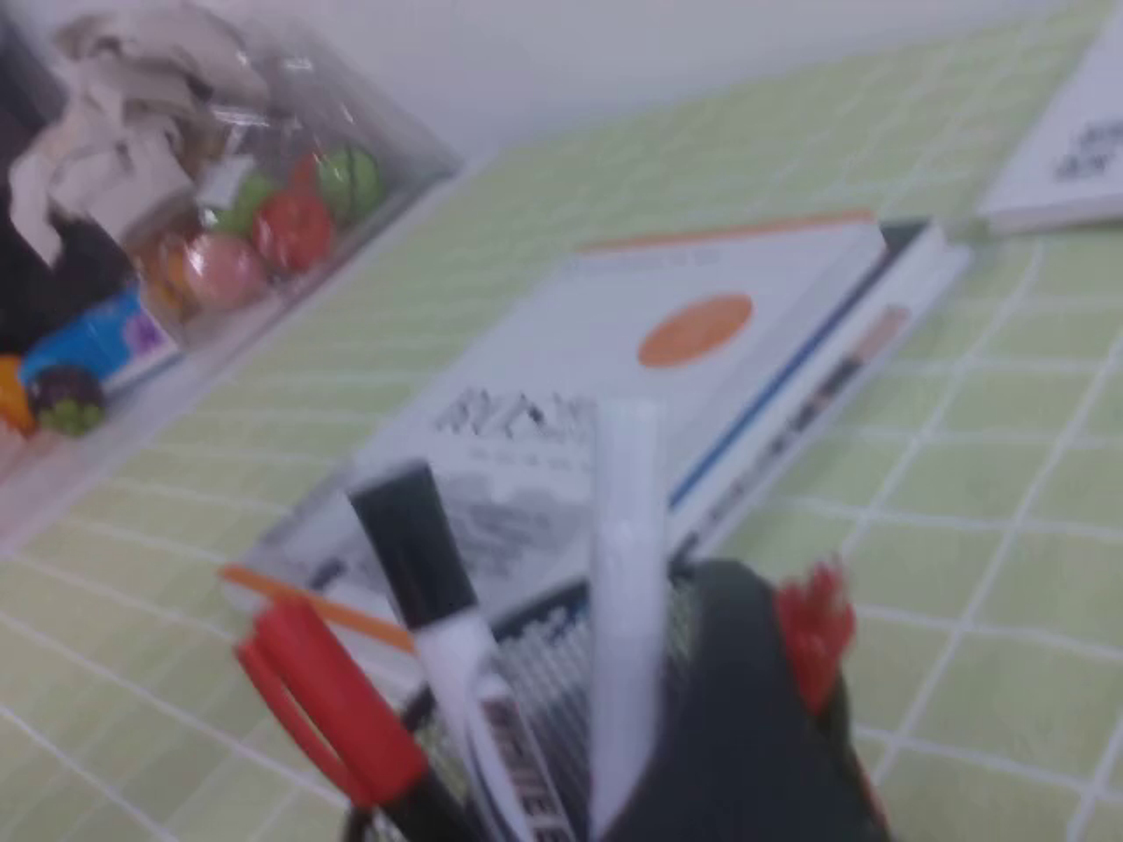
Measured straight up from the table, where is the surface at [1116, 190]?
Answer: 1.8 centimeters
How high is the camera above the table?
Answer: 21.9 centimeters
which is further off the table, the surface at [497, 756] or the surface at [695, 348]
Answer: the surface at [497, 756]
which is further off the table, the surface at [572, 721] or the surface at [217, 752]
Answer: the surface at [572, 721]
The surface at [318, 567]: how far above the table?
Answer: 3.6 centimeters
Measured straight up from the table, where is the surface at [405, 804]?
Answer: 9.9 centimeters
